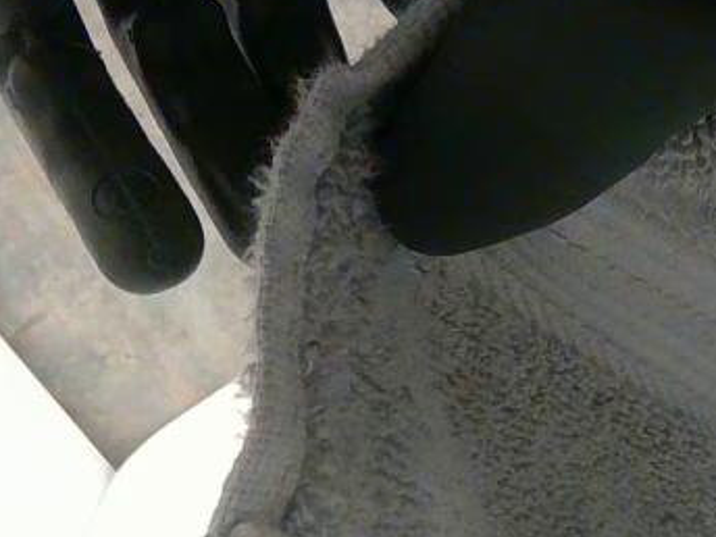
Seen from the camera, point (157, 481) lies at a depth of 61.1 centimetres.
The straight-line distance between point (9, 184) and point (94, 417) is 20.6 centimetres.
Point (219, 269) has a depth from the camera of 67.4 centimetres.
